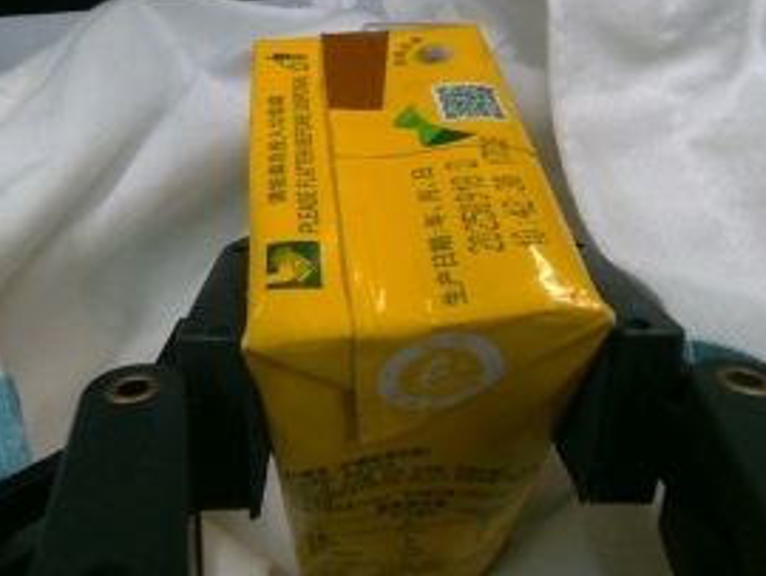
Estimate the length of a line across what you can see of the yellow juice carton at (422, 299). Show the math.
Actual span ≈ 3.8 cm
Endpoints: (251, 299), (600, 299)
Apparent span = 600 - 251 = 349 px
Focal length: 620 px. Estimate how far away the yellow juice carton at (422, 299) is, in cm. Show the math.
Depth = focal length * actual span / apparent span = 620 * 3.8 / 349 = 6.8 cm
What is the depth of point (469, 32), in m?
0.092
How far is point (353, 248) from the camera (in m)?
0.070
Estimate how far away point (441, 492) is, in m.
0.086
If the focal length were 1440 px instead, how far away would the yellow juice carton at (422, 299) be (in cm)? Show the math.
Depth = focal length * actual span / apparent span = 1440 * 3.8 / 349 = 15.7 cm
